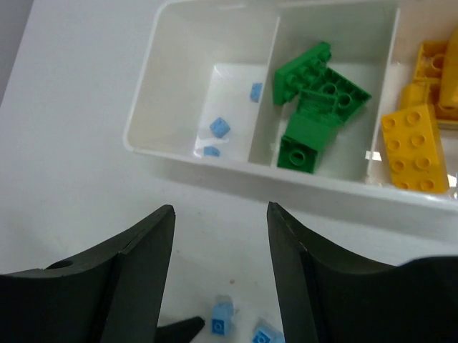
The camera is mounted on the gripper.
The left/right displacement of the yellow-orange brick located at (x=411, y=130) relative to the tool tip is 5 inches to the right.
Right now, the tiny light-blue plastic brick located at (x=220, y=128) is 7 inches from the gripper tips.
Depth-wise, along the approach, the green lego located at (x=299, y=73) lies in front of the fingers by 5 inches.
To center on the small light blue brick located at (x=255, y=87), the arm must translate right.
The along-axis distance from the fingertips to the small light blue brick located at (x=255, y=87) works out to 7 inches.
The forward distance from the fingertips along the tool axis to the yellow-orange brick located at (x=411, y=130) is 3 inches.
